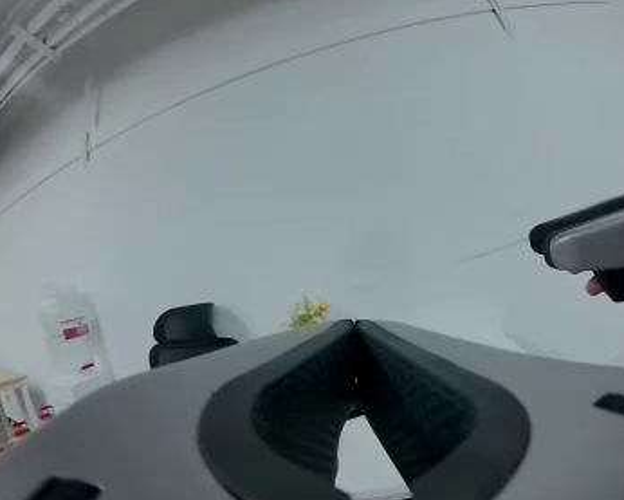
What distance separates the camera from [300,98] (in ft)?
3.498

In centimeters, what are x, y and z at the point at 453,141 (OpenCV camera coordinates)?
(55.1, -41.0, 90.7)

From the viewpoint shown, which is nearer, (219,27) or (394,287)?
(394,287)

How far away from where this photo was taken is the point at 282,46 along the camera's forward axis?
1.076 meters

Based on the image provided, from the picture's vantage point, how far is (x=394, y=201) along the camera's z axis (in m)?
0.992

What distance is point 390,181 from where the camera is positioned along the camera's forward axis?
3.246 feet

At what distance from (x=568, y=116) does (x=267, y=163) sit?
134.8 centimetres

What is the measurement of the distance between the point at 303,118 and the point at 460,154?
67.3 centimetres

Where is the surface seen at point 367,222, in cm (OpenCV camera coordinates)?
(20.9, -10.1, 102.7)

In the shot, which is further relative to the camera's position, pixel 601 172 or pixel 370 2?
pixel 370 2

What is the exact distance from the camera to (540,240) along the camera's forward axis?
167 millimetres

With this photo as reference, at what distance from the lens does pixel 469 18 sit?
816 mm

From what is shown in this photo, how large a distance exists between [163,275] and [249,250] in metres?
0.511

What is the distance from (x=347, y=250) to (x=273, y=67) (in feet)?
2.979

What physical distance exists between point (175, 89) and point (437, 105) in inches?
52.92

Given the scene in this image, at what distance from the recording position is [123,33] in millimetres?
1411

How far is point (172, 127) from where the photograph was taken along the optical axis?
126.8 centimetres

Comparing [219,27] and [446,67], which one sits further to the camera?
[219,27]

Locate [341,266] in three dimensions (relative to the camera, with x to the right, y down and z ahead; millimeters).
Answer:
(114, 65, 1067)

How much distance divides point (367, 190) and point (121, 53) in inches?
76.01

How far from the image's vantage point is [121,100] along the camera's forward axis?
4.556 feet
